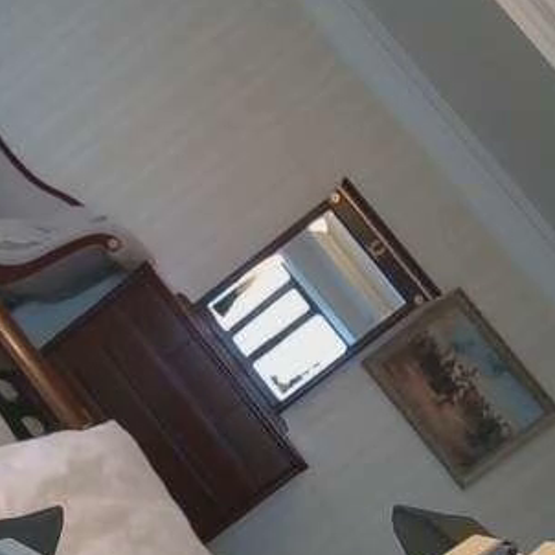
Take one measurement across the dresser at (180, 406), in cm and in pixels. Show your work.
True size ≈ 113.6 cm
Endpoints: (95, 306), (260, 501)
Apparent size = √((260 - 95)² + (501 - 306)²) = 255 px
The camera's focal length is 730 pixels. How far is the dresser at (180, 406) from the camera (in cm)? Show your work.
Depth = focal length × true size / apparent size = 730 × 113.6 / 255 = 325.2 cm
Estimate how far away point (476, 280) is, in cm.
356.6
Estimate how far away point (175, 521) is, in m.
1.601
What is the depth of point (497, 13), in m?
2.651
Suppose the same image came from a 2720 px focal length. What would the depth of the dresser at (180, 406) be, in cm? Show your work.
Depth = focal length × true size / apparent size = 2720 × 113.6 / 255 = 1211.7 cm
